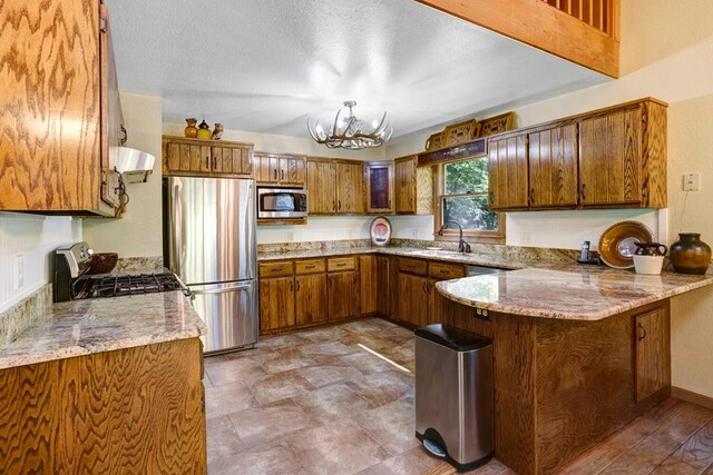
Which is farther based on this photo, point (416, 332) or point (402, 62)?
point (402, 62)

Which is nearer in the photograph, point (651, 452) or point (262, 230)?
point (651, 452)

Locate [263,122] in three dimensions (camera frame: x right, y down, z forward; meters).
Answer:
(-1.09, -1.34, 4.39)

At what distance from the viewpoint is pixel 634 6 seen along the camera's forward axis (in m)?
2.92

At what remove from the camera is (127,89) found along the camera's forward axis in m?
3.12

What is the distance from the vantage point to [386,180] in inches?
209

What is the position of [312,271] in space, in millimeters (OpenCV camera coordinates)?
(-536, 420, 4574)

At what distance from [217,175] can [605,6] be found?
3.79m

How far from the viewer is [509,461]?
6.48 ft

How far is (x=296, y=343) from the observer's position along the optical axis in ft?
13.4

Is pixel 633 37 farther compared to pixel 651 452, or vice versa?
pixel 633 37

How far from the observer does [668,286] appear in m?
2.16

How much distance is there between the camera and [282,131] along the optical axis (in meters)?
4.86

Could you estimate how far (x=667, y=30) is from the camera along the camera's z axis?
273 centimetres

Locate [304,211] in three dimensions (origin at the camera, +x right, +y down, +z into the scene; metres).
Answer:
(-0.66, -0.33, 4.79)

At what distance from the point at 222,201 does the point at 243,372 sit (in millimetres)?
1662

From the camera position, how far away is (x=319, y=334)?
14.4ft

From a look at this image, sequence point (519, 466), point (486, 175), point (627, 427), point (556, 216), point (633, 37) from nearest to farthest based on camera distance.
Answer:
1. point (519, 466)
2. point (627, 427)
3. point (633, 37)
4. point (556, 216)
5. point (486, 175)

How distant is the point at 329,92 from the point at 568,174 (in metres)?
2.14

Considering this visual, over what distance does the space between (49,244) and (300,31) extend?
73.6 inches

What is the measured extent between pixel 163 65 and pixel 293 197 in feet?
7.26

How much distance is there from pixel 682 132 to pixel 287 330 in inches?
159

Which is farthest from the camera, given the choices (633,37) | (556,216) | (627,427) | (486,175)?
(486,175)
